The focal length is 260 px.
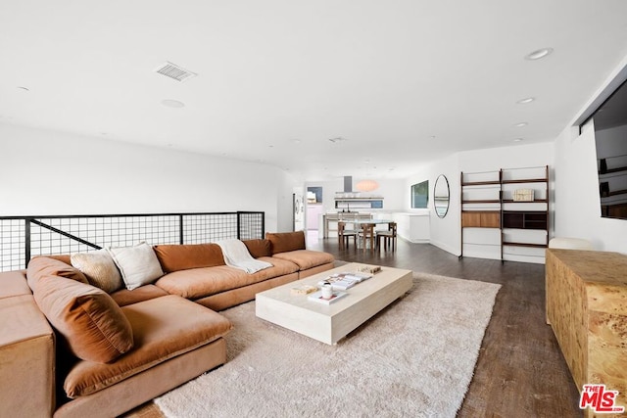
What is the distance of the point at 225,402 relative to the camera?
1542mm

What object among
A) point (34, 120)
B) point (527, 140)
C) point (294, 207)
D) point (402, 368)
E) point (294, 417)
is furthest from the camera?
point (294, 207)

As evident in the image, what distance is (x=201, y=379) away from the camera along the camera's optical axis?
5.71 ft

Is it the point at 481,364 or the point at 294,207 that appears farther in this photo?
the point at 294,207

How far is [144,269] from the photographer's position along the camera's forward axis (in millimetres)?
2781

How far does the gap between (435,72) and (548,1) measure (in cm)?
95

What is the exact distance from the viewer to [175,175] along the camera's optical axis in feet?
20.5

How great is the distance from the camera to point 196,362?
5.71ft

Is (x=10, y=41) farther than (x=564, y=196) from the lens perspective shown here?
No

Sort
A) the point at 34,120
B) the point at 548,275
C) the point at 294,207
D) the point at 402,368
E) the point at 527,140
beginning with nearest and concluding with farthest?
the point at 402,368, the point at 548,275, the point at 34,120, the point at 527,140, the point at 294,207

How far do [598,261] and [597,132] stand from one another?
1.36 meters

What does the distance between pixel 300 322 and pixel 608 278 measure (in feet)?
6.56

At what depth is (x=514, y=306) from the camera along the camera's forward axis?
3014 mm

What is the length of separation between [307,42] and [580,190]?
422 centimetres

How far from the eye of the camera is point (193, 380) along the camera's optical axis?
1731 mm

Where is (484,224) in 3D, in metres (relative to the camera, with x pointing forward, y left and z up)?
(5.60, -3.61, -0.33)

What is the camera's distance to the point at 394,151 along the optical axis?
613 centimetres

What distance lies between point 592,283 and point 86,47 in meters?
3.79

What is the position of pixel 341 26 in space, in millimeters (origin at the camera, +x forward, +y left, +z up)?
(1911, -201, 1314)

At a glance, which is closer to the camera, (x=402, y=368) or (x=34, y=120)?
(x=402, y=368)

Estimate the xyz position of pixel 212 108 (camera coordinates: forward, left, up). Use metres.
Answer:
(3.50, 1.34, 1.33)

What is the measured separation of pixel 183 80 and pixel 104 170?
3818mm

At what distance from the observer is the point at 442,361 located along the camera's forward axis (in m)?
1.96
